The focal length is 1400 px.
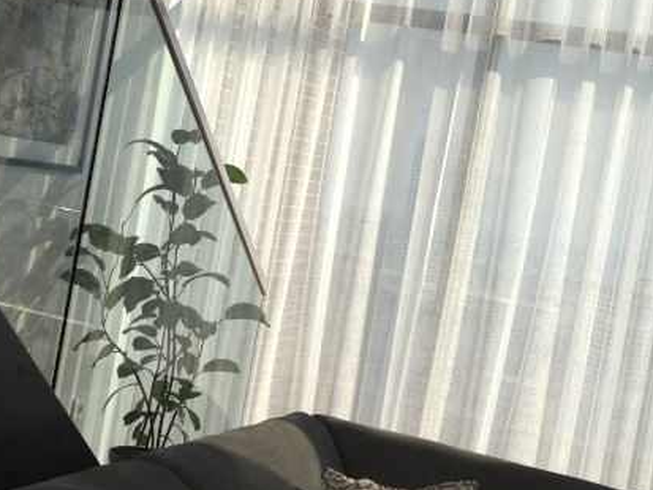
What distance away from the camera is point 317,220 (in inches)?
208

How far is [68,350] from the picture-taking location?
2.76 m

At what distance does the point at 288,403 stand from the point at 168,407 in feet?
6.53

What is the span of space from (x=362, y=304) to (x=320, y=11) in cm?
111

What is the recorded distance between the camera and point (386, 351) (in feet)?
17.1

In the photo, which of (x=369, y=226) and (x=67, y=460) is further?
(x=369, y=226)

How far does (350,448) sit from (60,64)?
1402 mm

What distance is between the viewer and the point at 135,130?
285cm

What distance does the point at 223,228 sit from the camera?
338cm

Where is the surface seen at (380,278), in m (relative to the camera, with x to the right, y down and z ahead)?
(0.19, 0.12, 5.10)

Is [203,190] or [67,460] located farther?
[203,190]

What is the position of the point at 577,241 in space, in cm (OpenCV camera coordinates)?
(84, -2, 487)

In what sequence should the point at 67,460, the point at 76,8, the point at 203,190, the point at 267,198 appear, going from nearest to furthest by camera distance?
the point at 76,8
the point at 67,460
the point at 203,190
the point at 267,198

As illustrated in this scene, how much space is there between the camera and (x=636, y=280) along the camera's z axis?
4863 millimetres

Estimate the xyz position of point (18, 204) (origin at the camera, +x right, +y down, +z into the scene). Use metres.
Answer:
(-0.55, -0.07, 2.48)

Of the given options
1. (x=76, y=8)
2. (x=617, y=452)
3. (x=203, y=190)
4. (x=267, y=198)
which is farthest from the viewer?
(x=267, y=198)

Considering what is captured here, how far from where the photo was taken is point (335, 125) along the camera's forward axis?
527cm

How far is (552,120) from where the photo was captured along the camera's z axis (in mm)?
4921

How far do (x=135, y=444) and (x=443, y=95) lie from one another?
2.28 m

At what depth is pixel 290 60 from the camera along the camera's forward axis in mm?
5315

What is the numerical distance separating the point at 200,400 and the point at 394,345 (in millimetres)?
1727

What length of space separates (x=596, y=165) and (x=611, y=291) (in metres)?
0.43
